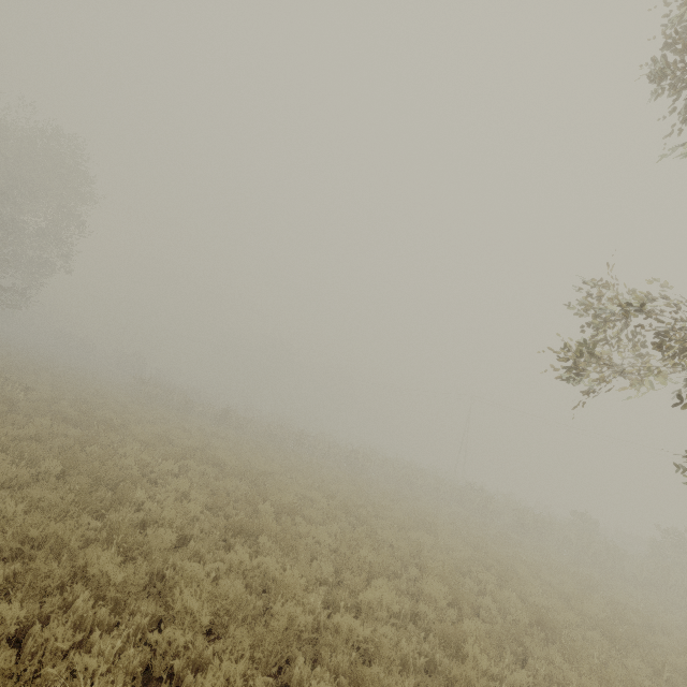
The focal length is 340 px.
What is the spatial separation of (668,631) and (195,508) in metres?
15.1

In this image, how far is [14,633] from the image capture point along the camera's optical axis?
3689 millimetres

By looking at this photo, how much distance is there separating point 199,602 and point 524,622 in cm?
747

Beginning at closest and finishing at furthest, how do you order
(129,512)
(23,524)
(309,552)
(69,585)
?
(69,585), (23,524), (129,512), (309,552)

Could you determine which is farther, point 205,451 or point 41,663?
point 205,451

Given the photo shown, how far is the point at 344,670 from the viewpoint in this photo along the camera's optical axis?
4762 mm

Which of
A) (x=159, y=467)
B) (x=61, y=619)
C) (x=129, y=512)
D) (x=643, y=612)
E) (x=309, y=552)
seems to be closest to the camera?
(x=61, y=619)

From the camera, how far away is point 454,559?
35.0 ft

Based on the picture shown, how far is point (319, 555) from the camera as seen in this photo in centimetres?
830

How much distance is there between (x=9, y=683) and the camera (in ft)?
8.82

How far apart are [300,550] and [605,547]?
20323 millimetres

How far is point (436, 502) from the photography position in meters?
20.6

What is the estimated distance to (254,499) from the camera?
10.0 metres

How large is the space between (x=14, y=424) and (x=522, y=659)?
14.6m

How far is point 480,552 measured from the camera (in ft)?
42.9

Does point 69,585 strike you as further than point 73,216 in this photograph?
No

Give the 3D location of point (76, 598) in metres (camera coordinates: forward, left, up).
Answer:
(4.43, 3.44, -3.29)

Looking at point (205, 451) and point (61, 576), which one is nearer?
point (61, 576)
